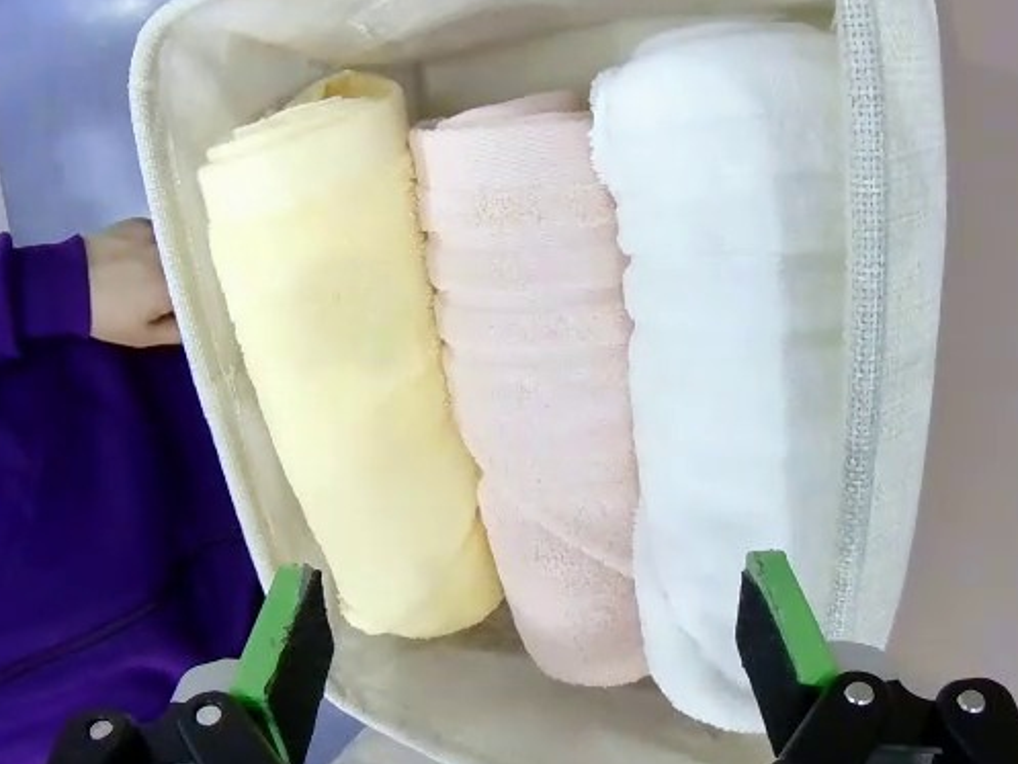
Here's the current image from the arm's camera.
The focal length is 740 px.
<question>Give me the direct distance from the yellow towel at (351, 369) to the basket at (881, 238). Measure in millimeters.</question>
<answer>172</answer>
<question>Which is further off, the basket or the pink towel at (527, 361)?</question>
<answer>pink towel</answer>
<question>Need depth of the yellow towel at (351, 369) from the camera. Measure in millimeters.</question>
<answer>239</answer>
